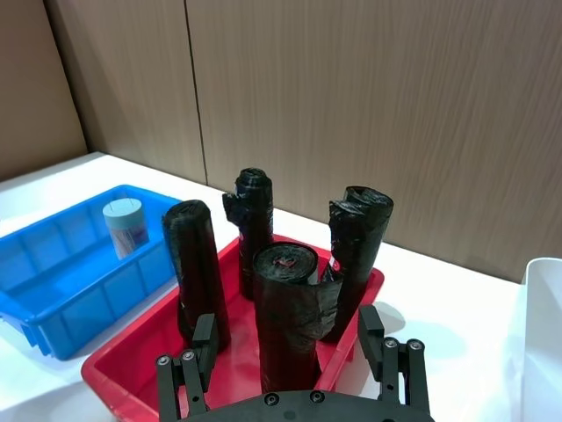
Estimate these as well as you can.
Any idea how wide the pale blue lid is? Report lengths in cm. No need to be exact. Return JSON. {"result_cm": 5}
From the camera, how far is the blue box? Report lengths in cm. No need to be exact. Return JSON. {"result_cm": 45}
